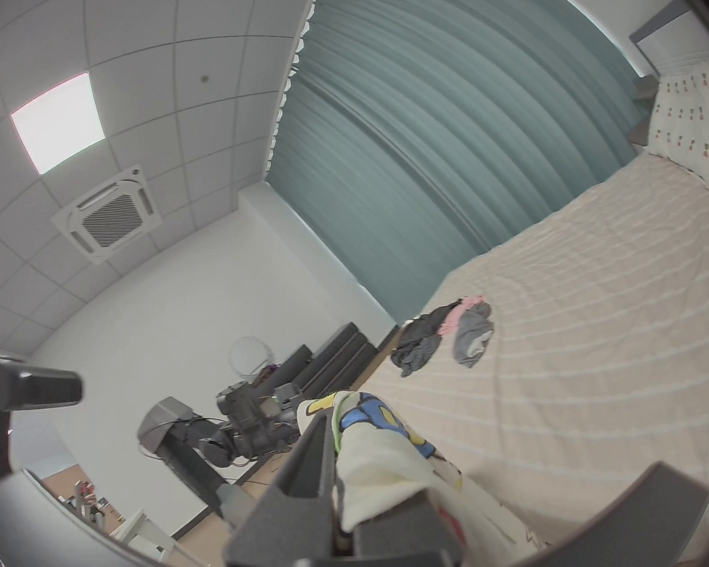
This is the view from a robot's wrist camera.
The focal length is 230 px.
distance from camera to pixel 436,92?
1.30 m
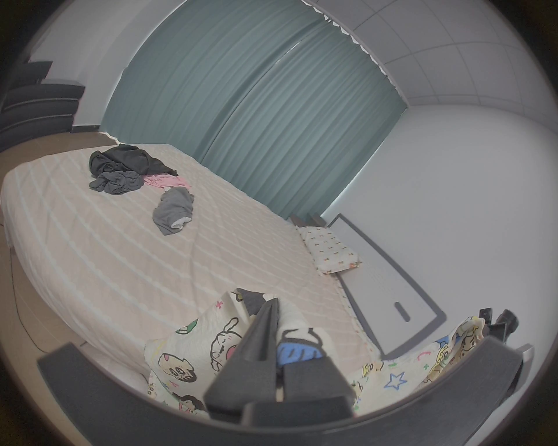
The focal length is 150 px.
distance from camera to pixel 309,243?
1.38 m
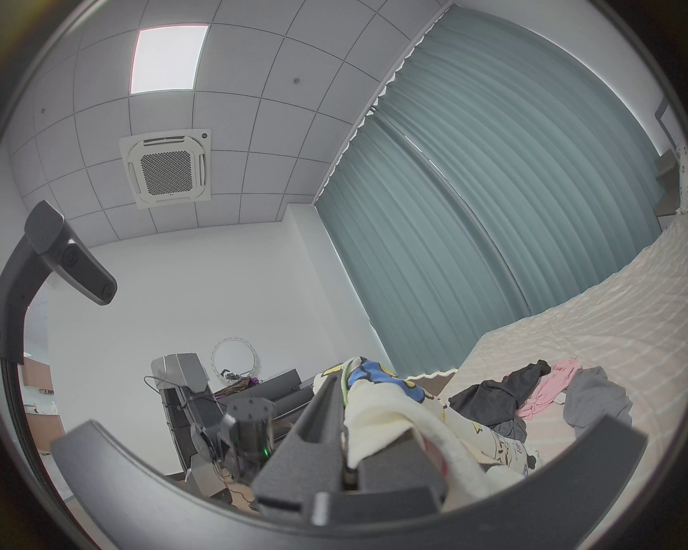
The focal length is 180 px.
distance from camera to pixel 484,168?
1.07 m
